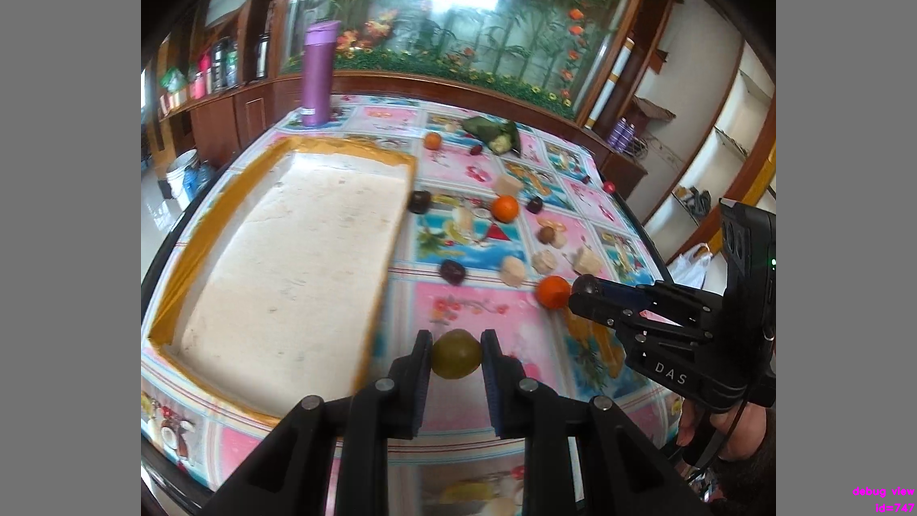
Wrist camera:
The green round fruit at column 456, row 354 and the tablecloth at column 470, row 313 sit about 100 millimeters from each other.
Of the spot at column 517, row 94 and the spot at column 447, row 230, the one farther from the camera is the spot at column 517, row 94.
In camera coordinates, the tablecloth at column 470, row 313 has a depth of 208 millimeters.
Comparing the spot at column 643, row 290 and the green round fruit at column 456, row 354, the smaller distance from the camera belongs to the green round fruit at column 456, row 354.
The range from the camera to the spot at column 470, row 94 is 1076 millimeters.
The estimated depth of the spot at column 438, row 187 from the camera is 315 millimeters.
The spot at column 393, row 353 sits 167 millimeters from the camera.
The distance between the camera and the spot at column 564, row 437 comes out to 49 millimeters.
